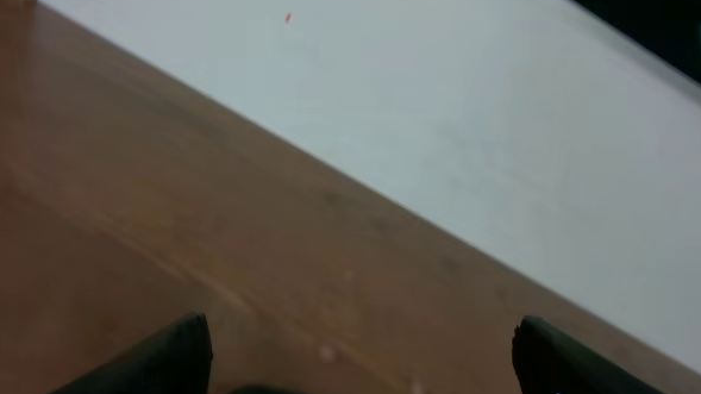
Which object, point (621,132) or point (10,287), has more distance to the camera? point (621,132)
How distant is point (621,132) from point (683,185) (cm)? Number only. 15.5
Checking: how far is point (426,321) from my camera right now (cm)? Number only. 42.0
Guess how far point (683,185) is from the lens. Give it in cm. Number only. 58.8
